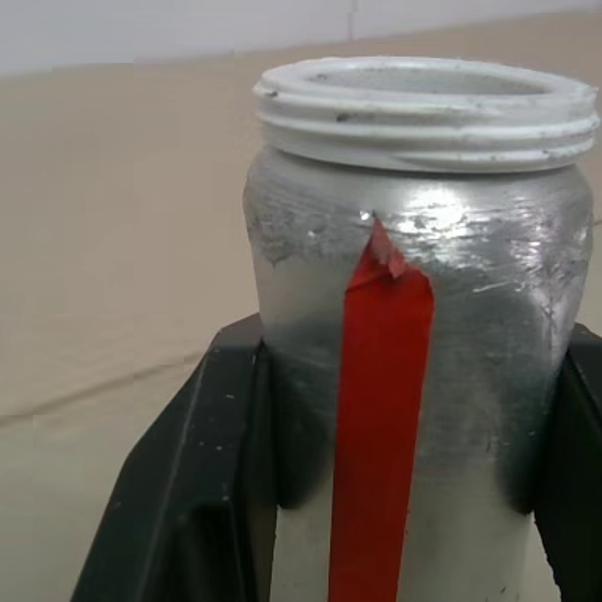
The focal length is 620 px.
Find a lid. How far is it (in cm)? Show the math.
Location: (382, 112)
Opposite edges: (257, 108), (598, 120)
Span in the image = sqrt((598 - 257)^2 + (120 - 108)^2) = 341 px
Actual span ≈ 3.7 cm
Depth = focal length * actual span / span in the image = 620 * 3.7 / 341 = 6.7 cm
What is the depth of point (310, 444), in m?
0.076
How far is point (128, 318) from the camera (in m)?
0.229
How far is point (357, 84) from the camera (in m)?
0.083
